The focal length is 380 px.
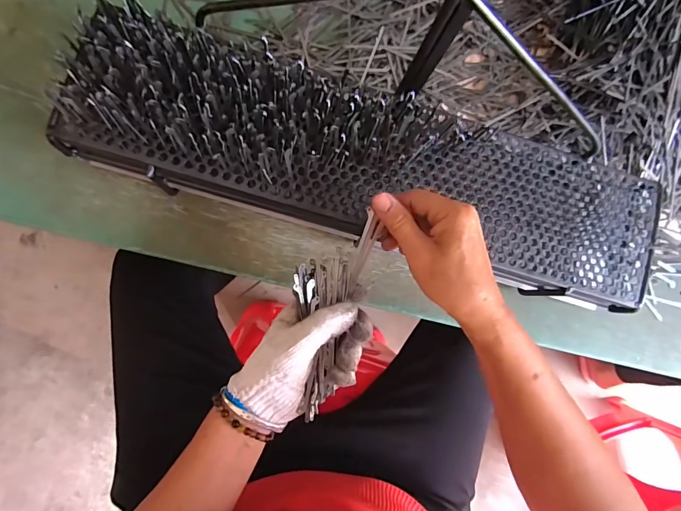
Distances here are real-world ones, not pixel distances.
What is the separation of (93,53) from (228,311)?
72.1 centimetres

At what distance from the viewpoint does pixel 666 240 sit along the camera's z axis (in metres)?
0.52

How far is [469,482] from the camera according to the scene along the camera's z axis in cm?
48.4

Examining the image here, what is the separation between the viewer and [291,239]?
45.0 cm

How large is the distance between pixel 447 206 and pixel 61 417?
1.10 metres

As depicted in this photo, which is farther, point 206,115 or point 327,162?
point 327,162

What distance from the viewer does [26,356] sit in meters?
0.97

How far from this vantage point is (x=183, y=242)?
42.8cm

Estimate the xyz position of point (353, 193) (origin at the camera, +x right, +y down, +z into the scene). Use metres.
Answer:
(0.013, -0.061, 0.379)

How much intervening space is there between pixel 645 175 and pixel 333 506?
565 mm

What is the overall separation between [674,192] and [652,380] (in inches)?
20.70

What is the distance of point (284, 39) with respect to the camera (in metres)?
0.48

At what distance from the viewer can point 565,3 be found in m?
0.51

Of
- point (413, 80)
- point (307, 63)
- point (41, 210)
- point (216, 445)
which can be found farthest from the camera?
point (307, 63)

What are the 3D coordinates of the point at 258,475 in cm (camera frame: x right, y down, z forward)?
(-8.6, 23.1, 40.1)

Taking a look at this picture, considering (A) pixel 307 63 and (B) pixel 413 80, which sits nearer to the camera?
(B) pixel 413 80

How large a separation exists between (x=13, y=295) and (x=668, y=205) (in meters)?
1.36

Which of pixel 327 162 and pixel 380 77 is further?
pixel 380 77

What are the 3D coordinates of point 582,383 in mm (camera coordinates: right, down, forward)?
(725, 383, 1132)

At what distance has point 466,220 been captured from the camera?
0.921 ft

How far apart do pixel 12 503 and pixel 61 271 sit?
0.57 meters

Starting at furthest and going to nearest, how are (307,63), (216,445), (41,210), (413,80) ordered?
1. (307,63)
2. (41,210)
3. (413,80)
4. (216,445)

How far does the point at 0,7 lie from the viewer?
443mm
